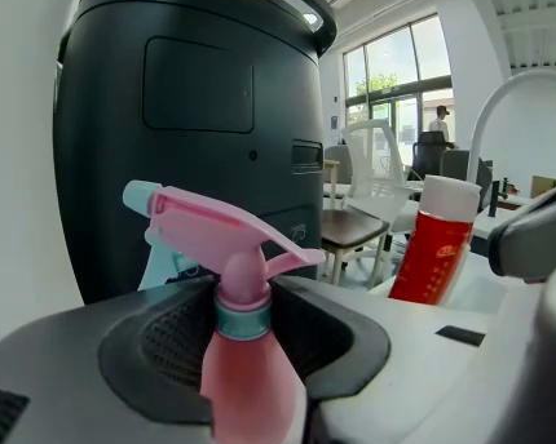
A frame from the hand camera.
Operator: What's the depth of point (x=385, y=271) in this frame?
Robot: 1123 mm
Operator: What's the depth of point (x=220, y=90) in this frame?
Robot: 216 mm
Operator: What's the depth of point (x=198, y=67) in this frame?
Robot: 188 mm
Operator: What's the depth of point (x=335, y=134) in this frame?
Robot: 5713 mm
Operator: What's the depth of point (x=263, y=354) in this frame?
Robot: 98 mm
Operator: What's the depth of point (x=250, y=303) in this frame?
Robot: 90 mm
